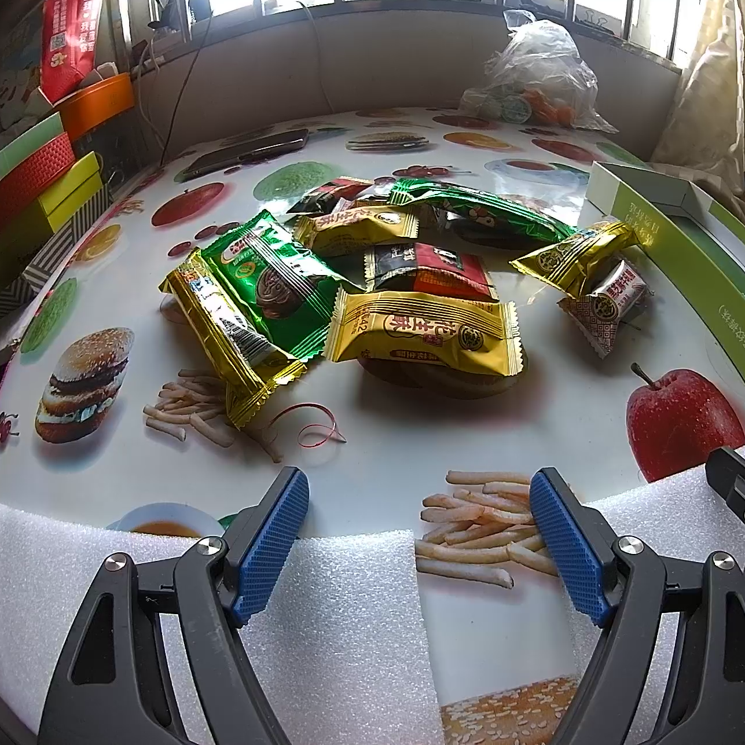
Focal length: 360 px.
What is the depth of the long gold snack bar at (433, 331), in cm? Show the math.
Physical size ≈ 7.9 cm
Opposite edges: (331, 322), (520, 339)
Size in pixels = sqrt((520 - 331)^2 + (339 - 322)^2) = 190 px
Depth = focal length * physical size / size in pixels = 360 * 7.9 / 190 = 15.0 cm
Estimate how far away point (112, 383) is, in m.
0.14
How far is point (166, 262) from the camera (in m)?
0.21
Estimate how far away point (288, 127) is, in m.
0.42
